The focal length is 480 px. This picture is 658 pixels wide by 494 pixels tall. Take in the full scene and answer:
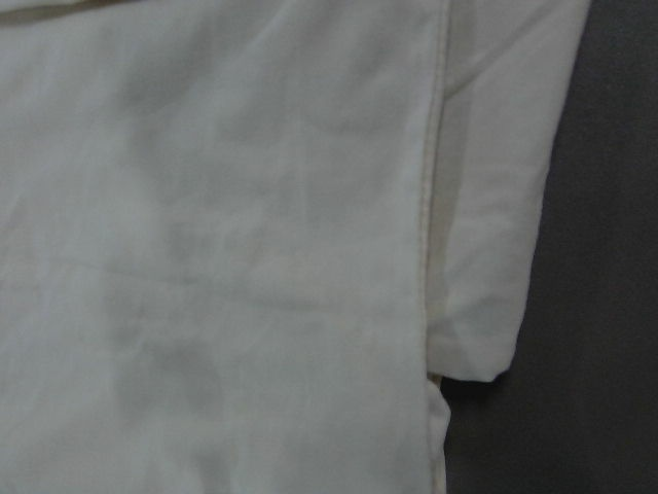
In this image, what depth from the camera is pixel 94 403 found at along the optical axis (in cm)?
19.6

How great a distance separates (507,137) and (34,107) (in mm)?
185

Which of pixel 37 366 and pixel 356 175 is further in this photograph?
pixel 37 366

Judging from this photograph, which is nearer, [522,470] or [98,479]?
[522,470]

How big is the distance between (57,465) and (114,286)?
8.4 cm

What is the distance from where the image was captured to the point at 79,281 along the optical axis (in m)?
0.193

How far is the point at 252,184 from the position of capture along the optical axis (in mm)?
173

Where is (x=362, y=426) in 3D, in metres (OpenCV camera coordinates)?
(0.011, 0.060, 0.158)

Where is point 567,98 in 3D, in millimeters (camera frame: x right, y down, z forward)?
(73, -46, 147)

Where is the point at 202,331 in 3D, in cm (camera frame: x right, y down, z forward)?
(-4.8, 3.2, 17.9)

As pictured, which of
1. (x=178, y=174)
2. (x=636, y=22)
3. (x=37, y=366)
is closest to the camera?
(x=636, y=22)

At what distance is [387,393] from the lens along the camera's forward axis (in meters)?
0.157

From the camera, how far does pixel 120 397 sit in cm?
19.2

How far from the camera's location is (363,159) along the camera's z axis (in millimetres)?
163

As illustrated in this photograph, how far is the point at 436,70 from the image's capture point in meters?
0.154

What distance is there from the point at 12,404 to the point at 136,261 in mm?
95

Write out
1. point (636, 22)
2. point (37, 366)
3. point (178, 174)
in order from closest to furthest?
point (636, 22) → point (178, 174) → point (37, 366)

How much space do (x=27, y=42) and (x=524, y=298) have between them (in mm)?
215

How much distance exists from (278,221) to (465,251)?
6.6 cm

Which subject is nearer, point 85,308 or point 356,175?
point 356,175

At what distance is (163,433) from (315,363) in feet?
0.235

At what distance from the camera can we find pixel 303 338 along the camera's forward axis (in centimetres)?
16.6

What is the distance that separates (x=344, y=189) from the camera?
0.165 meters
